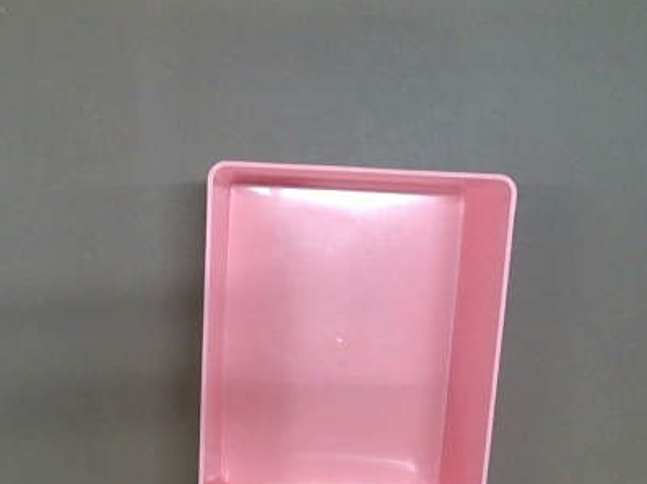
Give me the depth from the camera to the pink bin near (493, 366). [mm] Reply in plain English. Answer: That's 518mm.
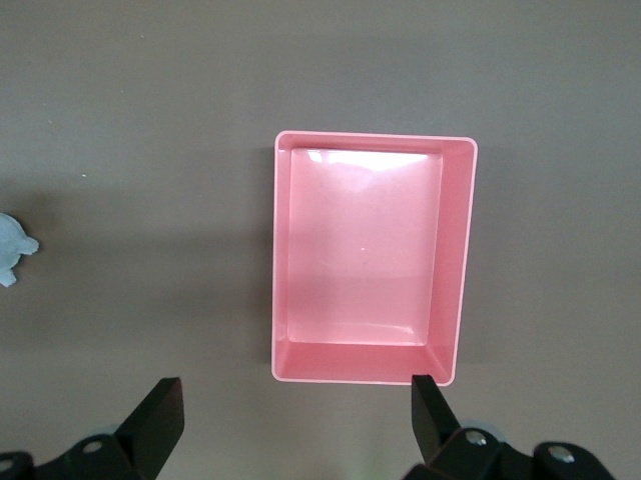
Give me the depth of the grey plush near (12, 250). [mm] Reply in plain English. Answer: That's 552mm.
